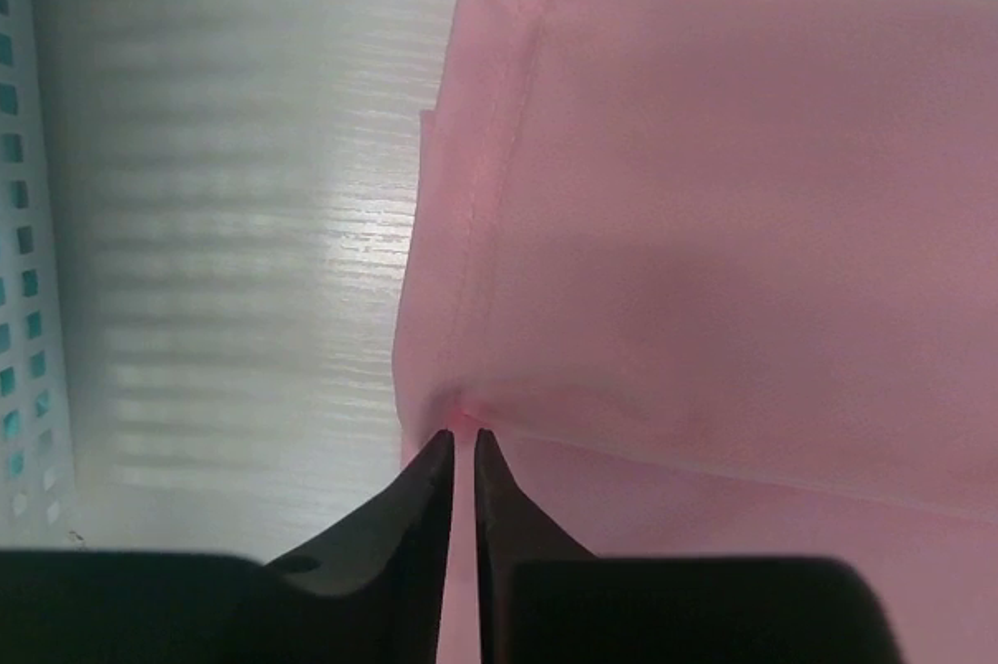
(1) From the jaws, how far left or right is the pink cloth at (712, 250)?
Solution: Right 2.4 inches
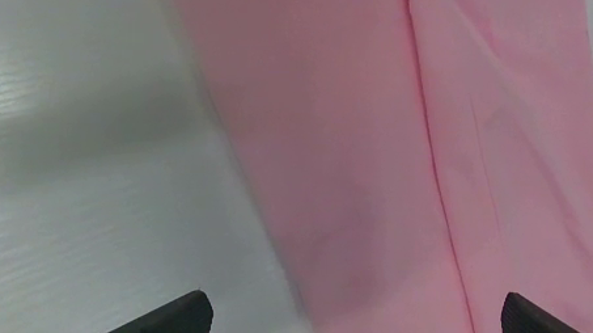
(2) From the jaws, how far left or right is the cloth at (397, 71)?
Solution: Right 0.6 inches
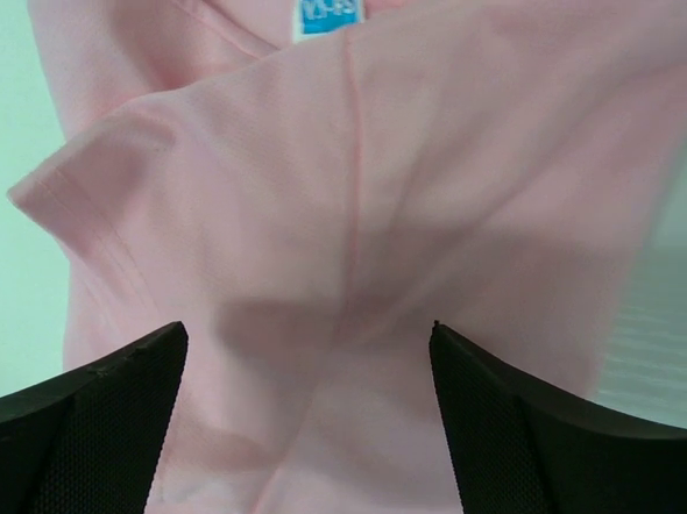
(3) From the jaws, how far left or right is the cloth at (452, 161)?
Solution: Right 1.7 inches
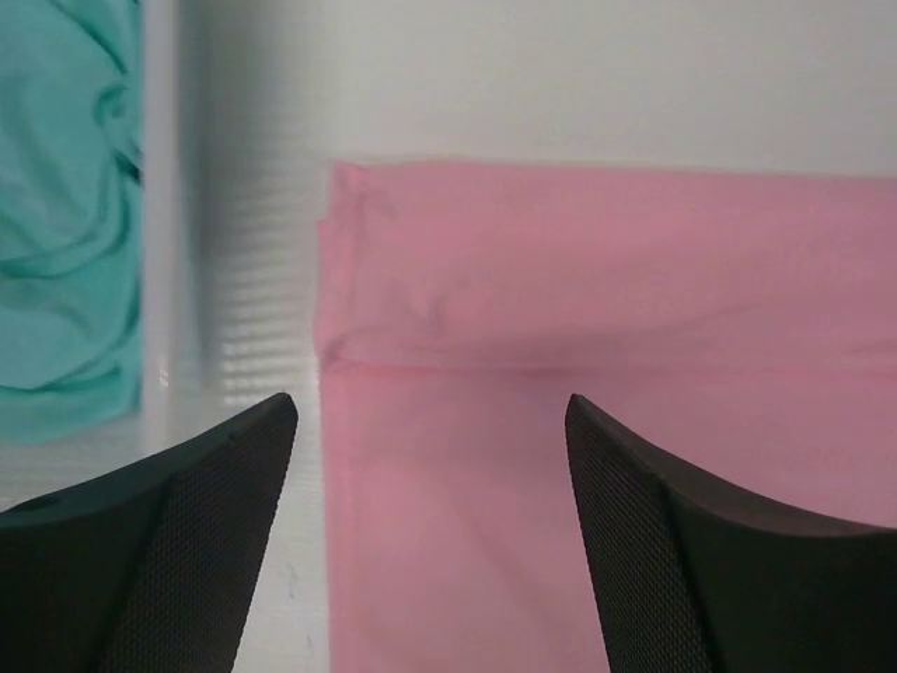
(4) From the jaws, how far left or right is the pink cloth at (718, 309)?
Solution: Right 6.3 inches
